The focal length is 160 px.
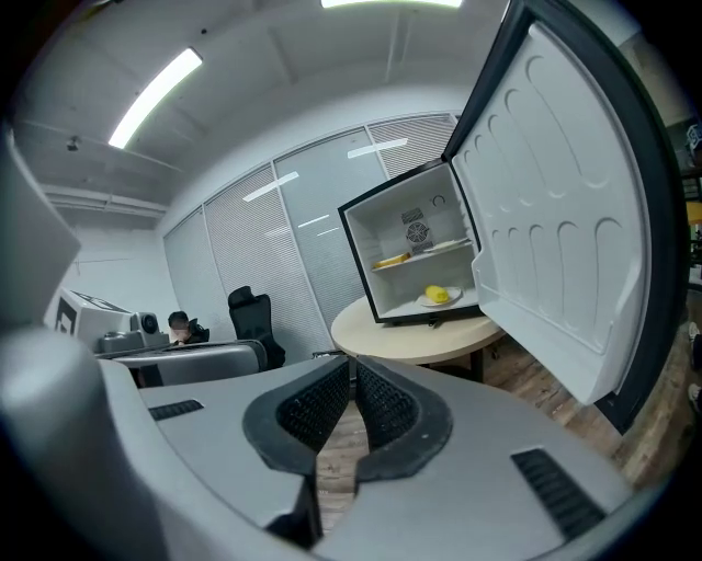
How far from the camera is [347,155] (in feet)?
4.905

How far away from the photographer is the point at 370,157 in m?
1.483

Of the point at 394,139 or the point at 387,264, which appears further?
the point at 394,139

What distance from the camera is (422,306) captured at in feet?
1.753

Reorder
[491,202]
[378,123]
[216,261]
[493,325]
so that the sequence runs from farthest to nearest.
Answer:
[216,261] > [378,123] > [493,325] > [491,202]

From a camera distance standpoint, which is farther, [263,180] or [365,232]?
[263,180]

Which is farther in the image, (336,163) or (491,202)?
(336,163)

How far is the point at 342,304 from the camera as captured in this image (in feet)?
5.356

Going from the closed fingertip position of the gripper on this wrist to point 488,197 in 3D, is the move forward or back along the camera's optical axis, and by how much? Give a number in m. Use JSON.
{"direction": "forward", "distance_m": 0.146}

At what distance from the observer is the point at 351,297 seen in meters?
1.620

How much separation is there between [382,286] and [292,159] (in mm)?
1767

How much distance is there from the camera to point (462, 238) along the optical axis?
49.8 cm

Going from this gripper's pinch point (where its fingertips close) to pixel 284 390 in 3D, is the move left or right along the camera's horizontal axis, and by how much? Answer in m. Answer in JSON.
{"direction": "left", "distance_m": 0.021}

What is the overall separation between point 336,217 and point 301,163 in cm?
74.2

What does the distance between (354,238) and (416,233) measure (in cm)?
26.4

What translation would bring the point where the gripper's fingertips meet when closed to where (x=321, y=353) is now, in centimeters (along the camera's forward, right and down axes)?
(157.0, -32.3, 78.4)

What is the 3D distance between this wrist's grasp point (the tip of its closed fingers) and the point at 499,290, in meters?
0.388

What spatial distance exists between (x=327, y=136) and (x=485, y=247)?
1.923 m

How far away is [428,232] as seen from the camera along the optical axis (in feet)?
2.025

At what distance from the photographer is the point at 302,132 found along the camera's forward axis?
1.479 meters

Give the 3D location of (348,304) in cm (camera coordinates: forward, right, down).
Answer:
(162.6, -4.2, 27.9)

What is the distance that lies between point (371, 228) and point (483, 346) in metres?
0.583

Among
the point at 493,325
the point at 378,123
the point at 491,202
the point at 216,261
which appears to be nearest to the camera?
the point at 491,202

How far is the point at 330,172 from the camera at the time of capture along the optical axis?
1524 millimetres

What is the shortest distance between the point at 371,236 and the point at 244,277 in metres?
1.654

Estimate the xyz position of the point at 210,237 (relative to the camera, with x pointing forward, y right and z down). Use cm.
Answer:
(166.1, -177.3, -48.4)

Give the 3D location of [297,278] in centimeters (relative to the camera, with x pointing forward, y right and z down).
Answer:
(164.0, -55.8, 2.9)
